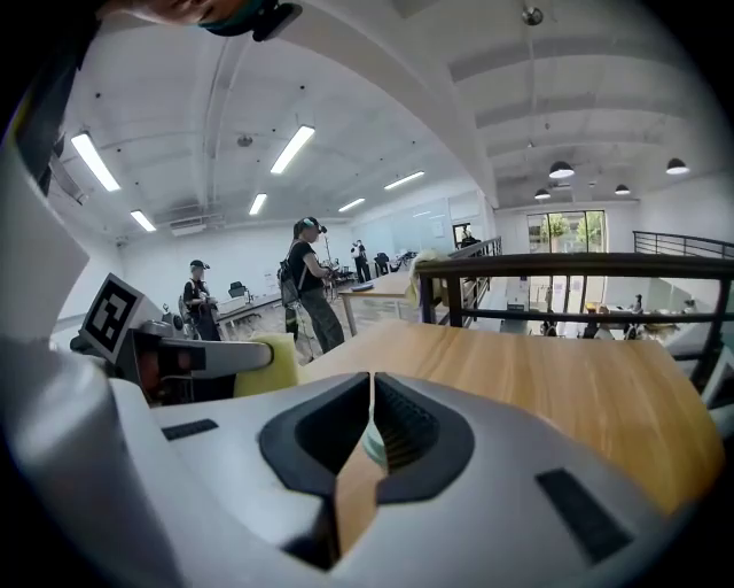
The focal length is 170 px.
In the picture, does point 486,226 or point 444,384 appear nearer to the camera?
point 444,384

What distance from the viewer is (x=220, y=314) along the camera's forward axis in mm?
1722

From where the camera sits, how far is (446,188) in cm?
415.2

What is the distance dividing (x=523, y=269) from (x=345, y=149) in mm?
4239

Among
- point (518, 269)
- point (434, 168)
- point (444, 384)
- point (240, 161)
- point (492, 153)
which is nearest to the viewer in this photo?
point (444, 384)

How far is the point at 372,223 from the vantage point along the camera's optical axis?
574.1 cm

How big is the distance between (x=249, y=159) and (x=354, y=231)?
394.7cm

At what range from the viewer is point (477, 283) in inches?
72.89

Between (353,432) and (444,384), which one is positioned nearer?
(353,432)

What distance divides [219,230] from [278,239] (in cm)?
187.9

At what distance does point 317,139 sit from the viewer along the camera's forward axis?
2.67 meters

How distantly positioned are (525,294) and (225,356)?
6640 millimetres

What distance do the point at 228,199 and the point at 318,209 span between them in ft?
9.71

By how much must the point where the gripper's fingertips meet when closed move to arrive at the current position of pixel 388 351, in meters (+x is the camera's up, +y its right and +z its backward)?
(-0.163, 0.061, -0.477)

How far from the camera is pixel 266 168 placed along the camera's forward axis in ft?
10.19

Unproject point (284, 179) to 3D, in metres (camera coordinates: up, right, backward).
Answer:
(2.895, -2.303, -3.821)

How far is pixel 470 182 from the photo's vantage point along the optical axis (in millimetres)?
3737

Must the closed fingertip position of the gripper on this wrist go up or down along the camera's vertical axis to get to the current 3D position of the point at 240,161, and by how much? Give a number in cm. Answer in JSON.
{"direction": "up", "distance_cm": 267.0}

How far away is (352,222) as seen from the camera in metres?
6.05

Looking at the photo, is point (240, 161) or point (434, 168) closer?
point (240, 161)

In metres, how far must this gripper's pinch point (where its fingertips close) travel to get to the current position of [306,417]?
0.05

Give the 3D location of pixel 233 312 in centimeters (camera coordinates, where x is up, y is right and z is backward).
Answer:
(-27.3, -166.0, -173.4)

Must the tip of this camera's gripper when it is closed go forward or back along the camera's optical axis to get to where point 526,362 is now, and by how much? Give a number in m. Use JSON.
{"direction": "forward", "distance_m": 0.251}

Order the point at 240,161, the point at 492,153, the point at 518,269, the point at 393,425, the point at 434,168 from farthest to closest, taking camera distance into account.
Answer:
the point at 434,168 → the point at 492,153 → the point at 240,161 → the point at 518,269 → the point at 393,425

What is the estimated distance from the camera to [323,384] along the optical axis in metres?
0.09

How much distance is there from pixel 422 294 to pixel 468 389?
0.54 meters

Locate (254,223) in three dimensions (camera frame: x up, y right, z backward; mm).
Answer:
(2132, -3796, -4717)
